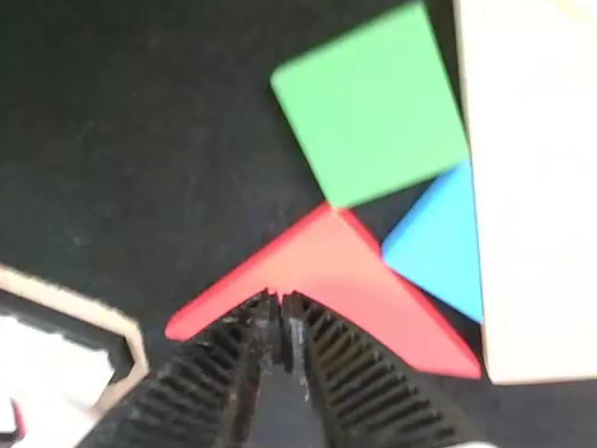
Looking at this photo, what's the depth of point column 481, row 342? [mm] I'd estimate 158 millimetres.
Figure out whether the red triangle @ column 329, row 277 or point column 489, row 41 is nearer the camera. That would be point column 489, row 41.
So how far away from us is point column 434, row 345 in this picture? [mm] Point column 434, row 345 sits about 154 millimetres away.
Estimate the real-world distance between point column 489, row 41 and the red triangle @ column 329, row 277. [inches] It's about 2.8 inches.
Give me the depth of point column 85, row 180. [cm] It's roughly 14.4 centimetres from the lens.
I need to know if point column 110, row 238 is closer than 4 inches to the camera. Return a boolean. False
